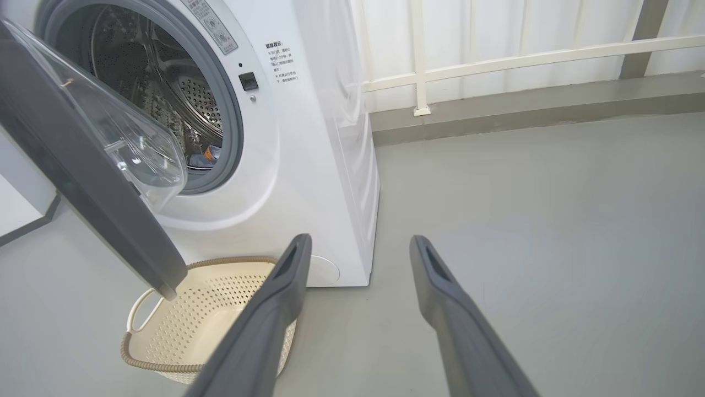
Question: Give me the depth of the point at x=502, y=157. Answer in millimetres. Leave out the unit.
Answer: 836

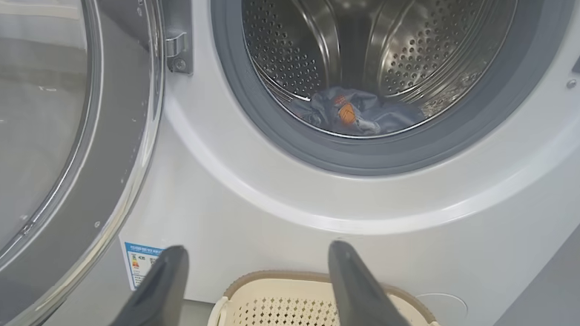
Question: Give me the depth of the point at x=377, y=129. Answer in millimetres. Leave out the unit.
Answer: 462

